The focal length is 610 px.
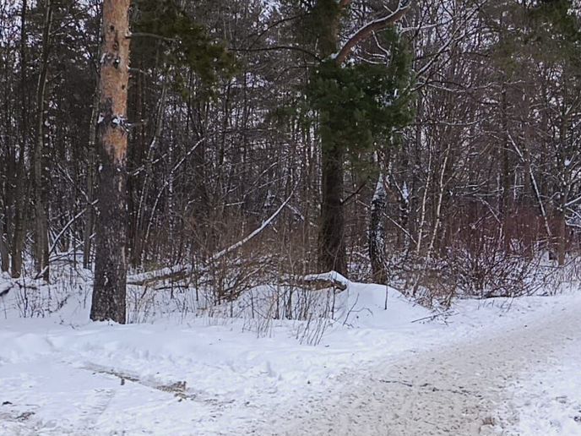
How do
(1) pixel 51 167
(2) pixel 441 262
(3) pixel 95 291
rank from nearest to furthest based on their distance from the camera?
(3) pixel 95 291 → (2) pixel 441 262 → (1) pixel 51 167

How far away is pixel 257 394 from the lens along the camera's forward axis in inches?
206

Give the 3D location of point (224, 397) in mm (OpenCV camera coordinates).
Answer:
(-538, 1480, 5096)

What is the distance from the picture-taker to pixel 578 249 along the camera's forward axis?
1842 centimetres

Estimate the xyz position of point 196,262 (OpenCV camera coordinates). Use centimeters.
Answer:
(-157, 75, 1046)

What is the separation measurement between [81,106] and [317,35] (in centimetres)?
1146

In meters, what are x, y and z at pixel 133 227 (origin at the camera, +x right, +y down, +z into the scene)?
(-4.22, 0.27, 17.02)

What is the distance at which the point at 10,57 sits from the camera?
1822 centimetres

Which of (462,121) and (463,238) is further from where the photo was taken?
(462,121)

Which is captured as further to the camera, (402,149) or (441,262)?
(402,149)

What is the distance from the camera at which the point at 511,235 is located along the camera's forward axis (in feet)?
47.3

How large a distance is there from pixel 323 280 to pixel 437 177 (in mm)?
7481

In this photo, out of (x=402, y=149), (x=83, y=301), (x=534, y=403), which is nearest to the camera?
(x=534, y=403)

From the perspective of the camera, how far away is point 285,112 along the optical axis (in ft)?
35.2

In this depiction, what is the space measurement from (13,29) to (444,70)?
37.9 ft

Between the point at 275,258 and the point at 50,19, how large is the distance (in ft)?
29.8

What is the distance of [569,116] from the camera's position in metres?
22.7

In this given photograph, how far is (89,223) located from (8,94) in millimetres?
6030

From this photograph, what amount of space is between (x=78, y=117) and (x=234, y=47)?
955cm

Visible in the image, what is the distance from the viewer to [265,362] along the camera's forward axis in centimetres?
610

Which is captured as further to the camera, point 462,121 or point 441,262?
point 462,121

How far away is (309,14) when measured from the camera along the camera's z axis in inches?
449

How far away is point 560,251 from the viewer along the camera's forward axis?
17.3 meters
